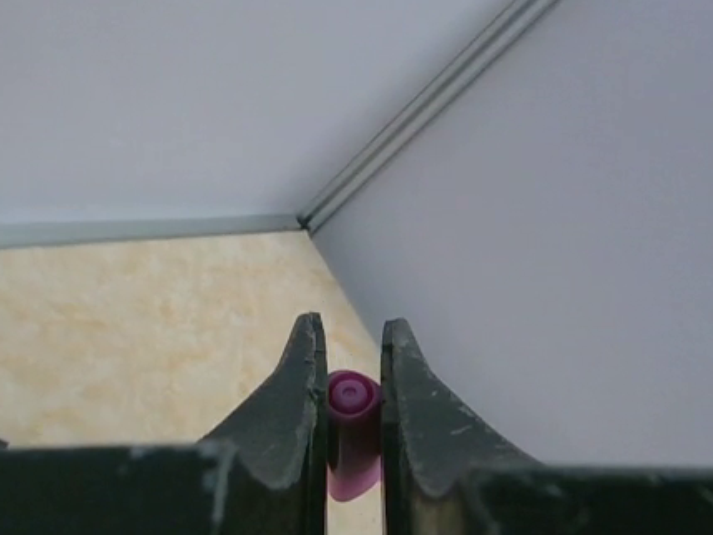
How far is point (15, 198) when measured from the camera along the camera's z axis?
0.541m

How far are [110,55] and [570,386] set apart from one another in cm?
58.9

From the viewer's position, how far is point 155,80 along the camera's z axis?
51.4 cm

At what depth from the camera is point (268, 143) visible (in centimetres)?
70.0

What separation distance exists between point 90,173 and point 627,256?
55.1cm

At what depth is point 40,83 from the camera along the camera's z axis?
452mm

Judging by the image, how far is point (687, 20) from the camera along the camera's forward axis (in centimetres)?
65.0

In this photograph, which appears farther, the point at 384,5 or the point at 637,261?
the point at 637,261

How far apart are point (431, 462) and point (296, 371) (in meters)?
0.040

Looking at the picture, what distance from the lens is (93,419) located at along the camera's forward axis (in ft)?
1.635

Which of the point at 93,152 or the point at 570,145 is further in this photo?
the point at 570,145

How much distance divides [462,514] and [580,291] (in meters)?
0.744

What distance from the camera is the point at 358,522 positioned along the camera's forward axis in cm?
12.0

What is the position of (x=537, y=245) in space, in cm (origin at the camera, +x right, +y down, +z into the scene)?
(21.1, -2.6, 75.7)

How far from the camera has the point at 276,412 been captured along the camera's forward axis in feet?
0.299

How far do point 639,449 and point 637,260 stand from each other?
0.685 ft

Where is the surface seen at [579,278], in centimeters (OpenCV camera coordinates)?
(25.2, 1.2, 73.5)

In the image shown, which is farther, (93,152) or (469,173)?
(469,173)

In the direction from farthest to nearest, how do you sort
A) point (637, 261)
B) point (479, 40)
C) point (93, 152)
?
point (479, 40), point (637, 261), point (93, 152)

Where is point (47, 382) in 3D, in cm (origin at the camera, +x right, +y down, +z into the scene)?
(-23.3, 8.7, 48.9)

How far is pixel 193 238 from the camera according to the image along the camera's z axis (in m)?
0.707

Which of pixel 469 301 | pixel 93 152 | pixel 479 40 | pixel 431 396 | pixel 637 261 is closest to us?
pixel 431 396

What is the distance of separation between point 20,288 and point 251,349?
0.746 ft
